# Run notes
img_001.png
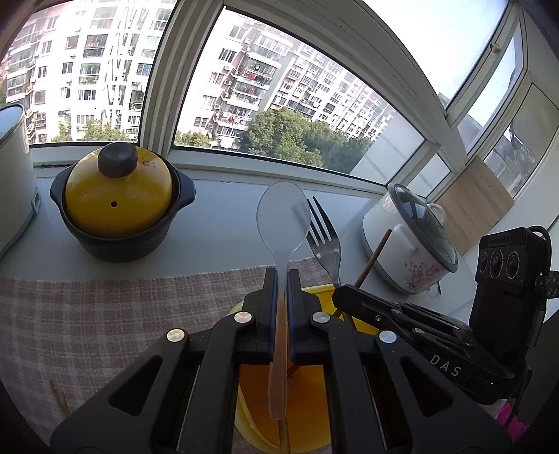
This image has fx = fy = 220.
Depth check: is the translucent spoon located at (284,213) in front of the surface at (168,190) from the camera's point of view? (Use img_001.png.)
yes
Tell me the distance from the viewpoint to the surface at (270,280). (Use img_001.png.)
10.6cm
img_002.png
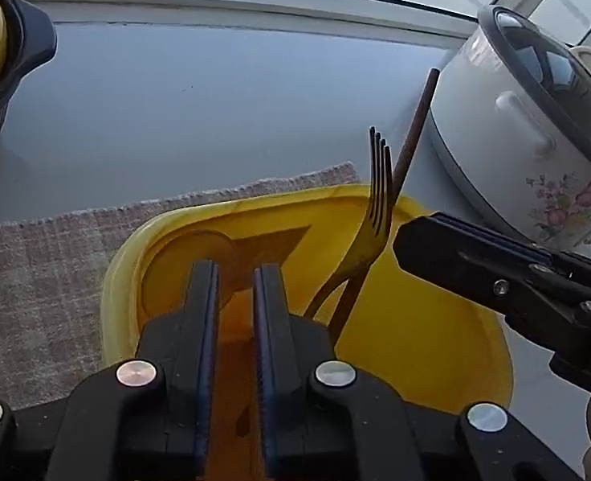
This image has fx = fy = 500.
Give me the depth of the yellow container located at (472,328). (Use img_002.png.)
19.9cm
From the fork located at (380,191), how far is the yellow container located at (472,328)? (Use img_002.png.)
7.1cm
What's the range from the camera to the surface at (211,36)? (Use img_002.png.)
45.3cm
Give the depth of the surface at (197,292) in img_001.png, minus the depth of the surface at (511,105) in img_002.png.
-14.9cm
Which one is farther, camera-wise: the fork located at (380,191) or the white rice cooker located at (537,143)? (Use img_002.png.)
the white rice cooker
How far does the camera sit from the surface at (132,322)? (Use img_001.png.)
18.0cm
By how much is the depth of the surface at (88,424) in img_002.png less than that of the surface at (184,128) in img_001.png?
28.9cm
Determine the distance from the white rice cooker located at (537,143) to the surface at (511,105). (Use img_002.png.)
4.1cm
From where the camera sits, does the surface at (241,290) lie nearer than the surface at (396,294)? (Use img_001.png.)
yes
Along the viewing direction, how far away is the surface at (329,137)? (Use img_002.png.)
45.2cm
